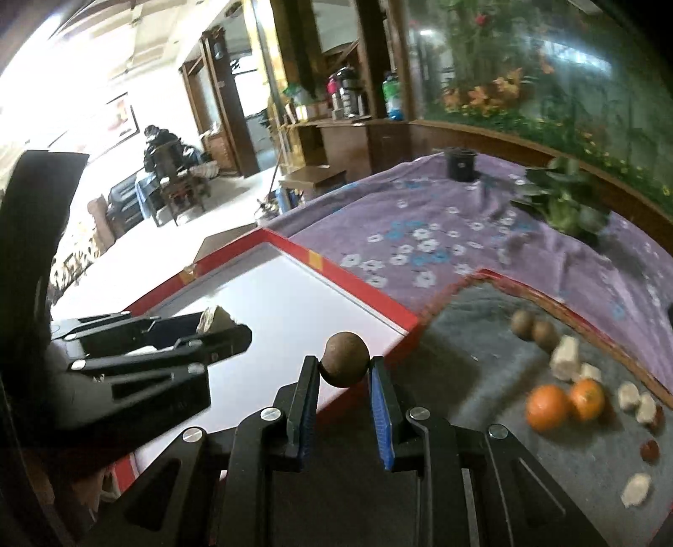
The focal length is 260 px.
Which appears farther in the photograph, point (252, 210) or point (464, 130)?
point (252, 210)

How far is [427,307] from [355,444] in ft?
0.443

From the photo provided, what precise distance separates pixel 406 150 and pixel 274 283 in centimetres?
141.7

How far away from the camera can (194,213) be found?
267.8cm

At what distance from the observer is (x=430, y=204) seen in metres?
0.377

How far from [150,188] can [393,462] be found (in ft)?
12.123

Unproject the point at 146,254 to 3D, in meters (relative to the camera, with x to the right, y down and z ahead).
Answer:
(-2.072, -0.477, 2.191)

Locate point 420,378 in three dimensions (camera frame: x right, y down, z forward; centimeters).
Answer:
(6.0, 5.9, 18.1)

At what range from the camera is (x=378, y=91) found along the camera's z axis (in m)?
1.156

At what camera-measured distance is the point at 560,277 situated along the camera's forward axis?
0.740ft

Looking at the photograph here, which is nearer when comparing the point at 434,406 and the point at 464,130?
the point at 434,406

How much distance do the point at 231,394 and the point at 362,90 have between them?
1.903m

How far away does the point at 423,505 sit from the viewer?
4.3 centimetres

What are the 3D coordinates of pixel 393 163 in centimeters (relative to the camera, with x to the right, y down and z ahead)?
(32.6, -81.5, 138.4)

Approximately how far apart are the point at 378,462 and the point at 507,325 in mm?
160

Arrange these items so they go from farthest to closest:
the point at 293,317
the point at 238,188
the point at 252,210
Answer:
the point at 238,188 → the point at 252,210 → the point at 293,317

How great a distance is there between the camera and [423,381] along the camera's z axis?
179 mm

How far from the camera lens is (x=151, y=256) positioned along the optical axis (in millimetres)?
2121

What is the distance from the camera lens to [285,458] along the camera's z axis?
0.062 m

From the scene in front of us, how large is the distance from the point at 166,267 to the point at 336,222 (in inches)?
83.69

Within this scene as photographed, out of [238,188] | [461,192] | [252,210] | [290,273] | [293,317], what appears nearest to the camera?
[293,317]

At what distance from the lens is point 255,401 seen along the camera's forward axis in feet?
0.578

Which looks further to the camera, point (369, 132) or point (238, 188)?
point (238, 188)
